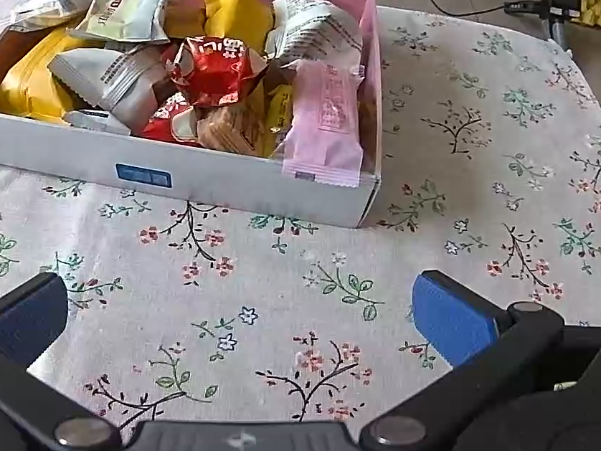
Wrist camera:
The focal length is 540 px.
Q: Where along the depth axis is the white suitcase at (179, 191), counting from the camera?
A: not in this picture
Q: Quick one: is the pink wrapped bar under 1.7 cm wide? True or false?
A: false
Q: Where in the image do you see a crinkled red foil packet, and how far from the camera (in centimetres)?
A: (215, 69), 28.7 cm
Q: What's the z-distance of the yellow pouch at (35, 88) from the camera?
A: 30.4 cm
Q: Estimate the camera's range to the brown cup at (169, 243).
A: brown cup not visible
